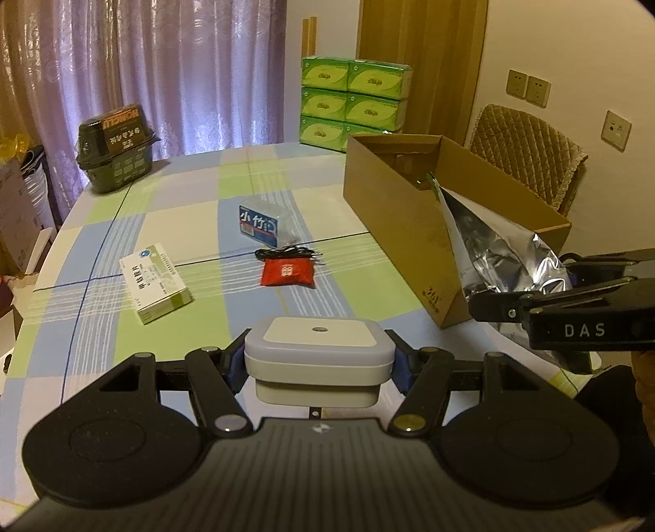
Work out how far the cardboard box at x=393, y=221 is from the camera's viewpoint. approx. 41.3cm
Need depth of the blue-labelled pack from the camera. approx. 44.0cm
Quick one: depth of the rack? not in view
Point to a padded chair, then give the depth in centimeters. x=528, y=152, 72.8cm
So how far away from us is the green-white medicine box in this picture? approx. 34.9cm
